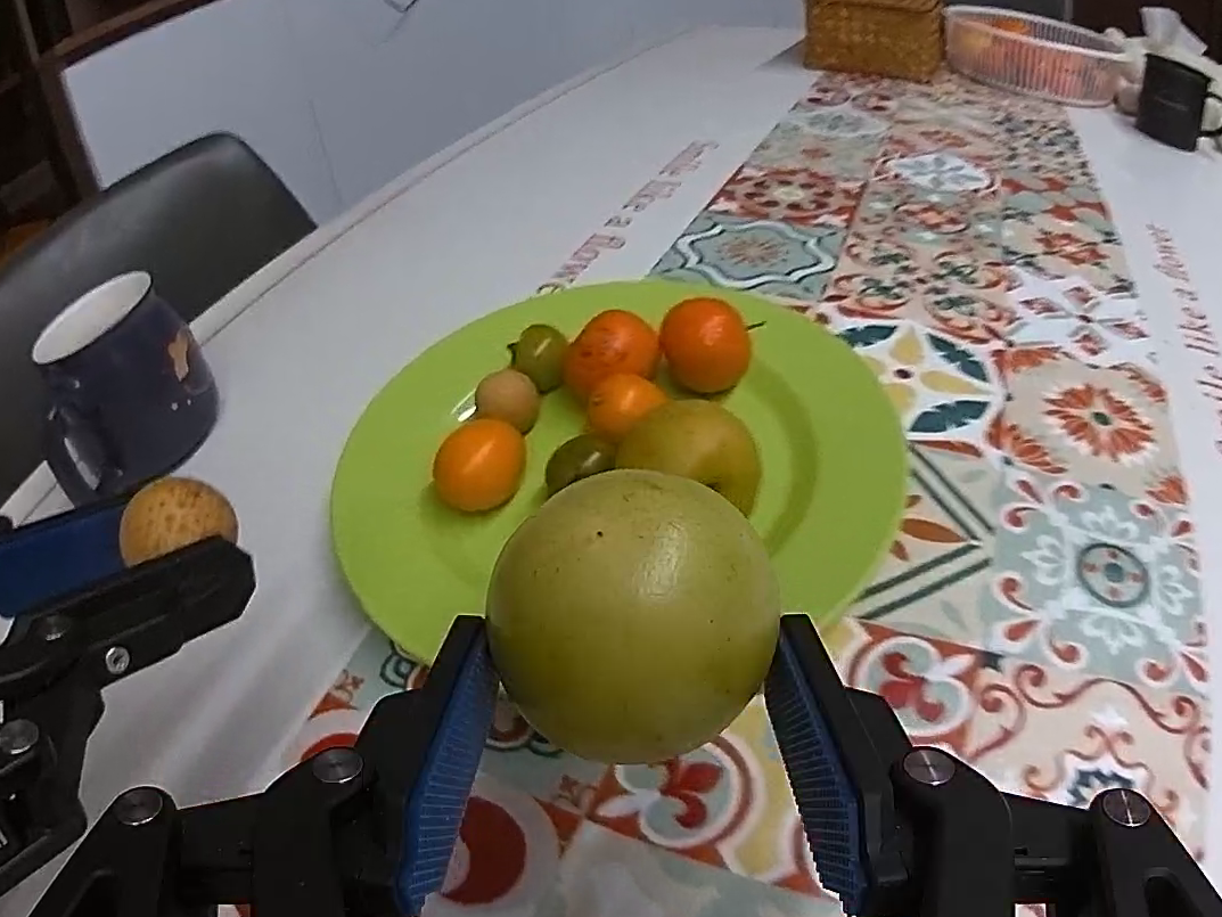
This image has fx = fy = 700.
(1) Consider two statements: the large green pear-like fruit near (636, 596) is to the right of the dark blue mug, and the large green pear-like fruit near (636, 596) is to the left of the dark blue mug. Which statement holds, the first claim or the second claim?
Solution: The first claim
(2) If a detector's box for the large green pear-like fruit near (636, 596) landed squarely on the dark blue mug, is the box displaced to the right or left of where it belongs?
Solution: Left
